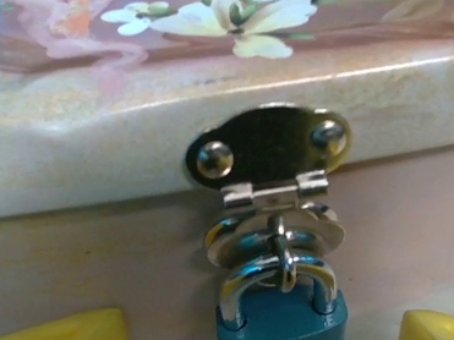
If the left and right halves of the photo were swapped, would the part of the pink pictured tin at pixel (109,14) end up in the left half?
no

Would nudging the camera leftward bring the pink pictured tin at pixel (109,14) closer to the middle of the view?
yes

